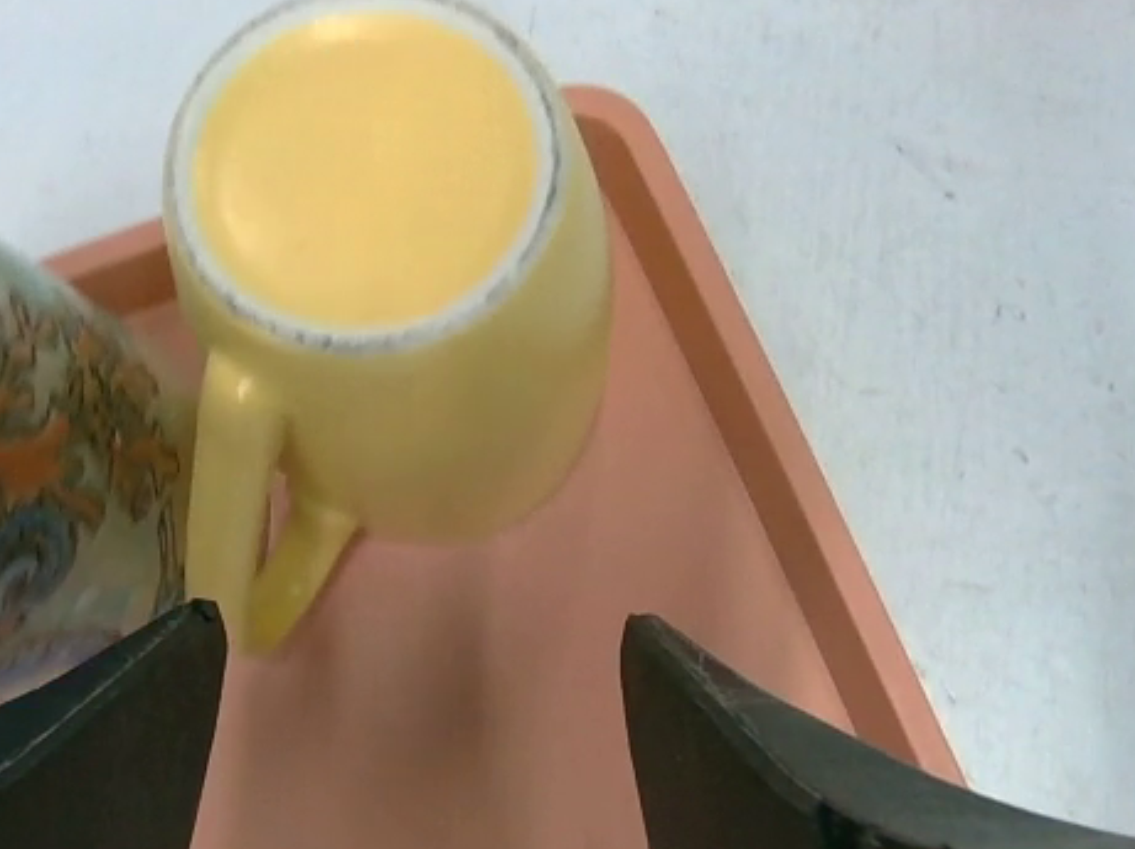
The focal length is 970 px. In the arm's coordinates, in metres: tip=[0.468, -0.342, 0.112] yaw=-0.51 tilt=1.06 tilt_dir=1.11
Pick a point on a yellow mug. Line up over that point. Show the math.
Yellow mug: pixel (385, 215)
Spot straight below the gripper: (456, 655)
Error right in the picture ≈ -0.002 m
Error up in the picture ≈ 0.054 m
Picture right, in the arm's axes = (cos(yaw), sin(yaw)) = (cos(-0.51), sin(-0.51)) = (0.873, -0.488)
Picture up, in the arm's axes = (-sin(yaw), cos(yaw)) = (0.488, 0.873)
Move = error right × picture right + error up × picture up = -0.002 × (0.873, -0.488) + 0.054 × (0.488, 0.873) = (0.025, 0.048) m
Target = tip + move = (0.468, -0.342) + (0.025, 0.048) = (0.493, -0.294) m
Length of the move = √(0.025² + 0.048²) = 0.054 m
Already lined up (within 0.02 m)? 0.054 ≥ 0.02, so no
